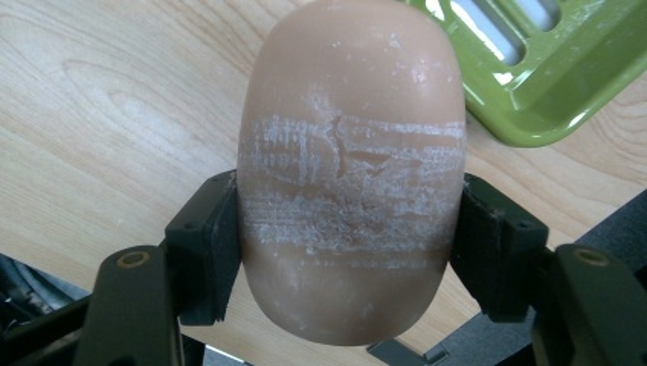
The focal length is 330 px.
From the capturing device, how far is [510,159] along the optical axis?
16.6 cm

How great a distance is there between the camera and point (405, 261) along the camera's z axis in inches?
2.99

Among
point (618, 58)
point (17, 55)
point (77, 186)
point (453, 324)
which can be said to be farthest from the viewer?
point (453, 324)

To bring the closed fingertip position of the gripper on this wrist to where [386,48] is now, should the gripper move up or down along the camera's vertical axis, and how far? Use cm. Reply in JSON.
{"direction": "up", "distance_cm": 3.2}

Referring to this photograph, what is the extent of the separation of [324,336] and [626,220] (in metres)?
1.292

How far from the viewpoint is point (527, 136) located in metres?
0.125

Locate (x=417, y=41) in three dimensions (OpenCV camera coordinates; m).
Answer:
(0.018, -0.027, 0.064)

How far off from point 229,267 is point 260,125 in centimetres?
3.4

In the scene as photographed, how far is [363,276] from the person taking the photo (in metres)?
0.076

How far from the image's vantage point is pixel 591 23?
0.132 metres

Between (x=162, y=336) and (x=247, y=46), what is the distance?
12.5cm

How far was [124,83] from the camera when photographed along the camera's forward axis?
0.151m

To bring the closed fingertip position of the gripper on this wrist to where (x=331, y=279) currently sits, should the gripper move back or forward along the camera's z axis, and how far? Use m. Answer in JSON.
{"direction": "back", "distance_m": 0.035}

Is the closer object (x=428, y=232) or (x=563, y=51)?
(x=428, y=232)

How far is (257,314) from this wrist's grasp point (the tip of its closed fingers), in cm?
14.4

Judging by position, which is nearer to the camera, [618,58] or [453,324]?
[618,58]

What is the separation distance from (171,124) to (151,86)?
0.062 ft

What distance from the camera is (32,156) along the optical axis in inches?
6.61

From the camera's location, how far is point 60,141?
0.539 feet

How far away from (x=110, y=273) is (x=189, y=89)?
111mm

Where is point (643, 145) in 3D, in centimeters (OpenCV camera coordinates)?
(16.0, -1.8, 16.5)

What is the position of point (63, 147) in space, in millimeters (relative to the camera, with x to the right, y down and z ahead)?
(-131, -18, 166)

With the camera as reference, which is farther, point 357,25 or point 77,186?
point 77,186

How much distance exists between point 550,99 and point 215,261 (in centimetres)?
14.2

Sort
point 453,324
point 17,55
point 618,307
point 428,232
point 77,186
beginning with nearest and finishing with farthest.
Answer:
point 618,307 < point 428,232 < point 17,55 < point 77,186 < point 453,324

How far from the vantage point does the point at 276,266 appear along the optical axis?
0.256 feet

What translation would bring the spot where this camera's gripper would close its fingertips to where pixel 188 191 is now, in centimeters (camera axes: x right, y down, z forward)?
(-8.1, -0.2, 6.5)
